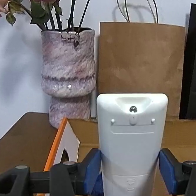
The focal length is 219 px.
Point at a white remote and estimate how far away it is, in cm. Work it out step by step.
Location: (131, 144)
Endpoints: (102, 153), (159, 153)
Apparent size = 159 − 102 = 57 px
Real size ≈ 3.8 cm
Depth = focal length × real size / apparent size = 219 × 3.8 / 57 = 14.6 cm
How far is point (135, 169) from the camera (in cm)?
14.4
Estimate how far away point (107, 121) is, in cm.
13.1
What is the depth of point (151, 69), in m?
0.51
